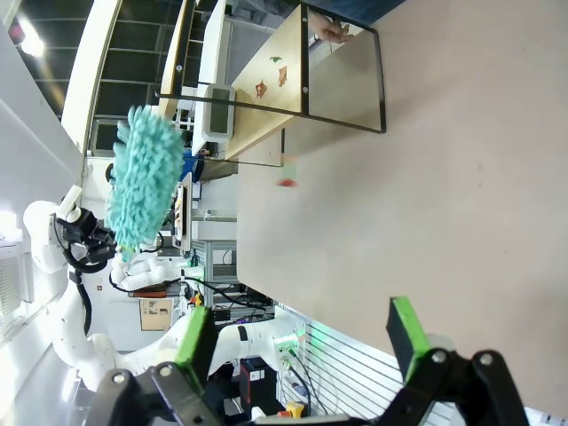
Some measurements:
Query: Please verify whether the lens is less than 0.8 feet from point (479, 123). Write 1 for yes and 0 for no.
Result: 0
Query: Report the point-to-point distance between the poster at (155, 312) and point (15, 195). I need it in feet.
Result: 6.3 feet
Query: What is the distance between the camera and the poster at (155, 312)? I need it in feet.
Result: 9.7 feet
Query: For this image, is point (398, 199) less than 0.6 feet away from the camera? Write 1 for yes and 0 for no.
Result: 0
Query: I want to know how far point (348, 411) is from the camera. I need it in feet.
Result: 2.5 feet
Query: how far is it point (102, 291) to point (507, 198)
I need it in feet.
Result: 18.3 feet
